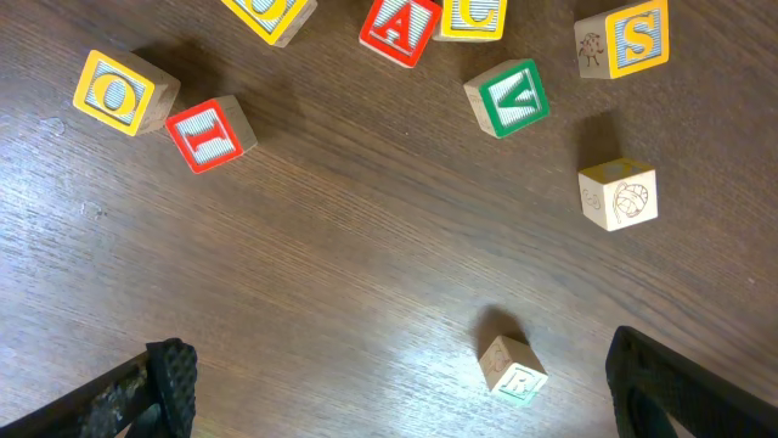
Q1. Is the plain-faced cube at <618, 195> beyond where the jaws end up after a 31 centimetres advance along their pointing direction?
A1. no

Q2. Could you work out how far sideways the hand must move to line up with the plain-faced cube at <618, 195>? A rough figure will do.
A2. 13 centimetres to the right

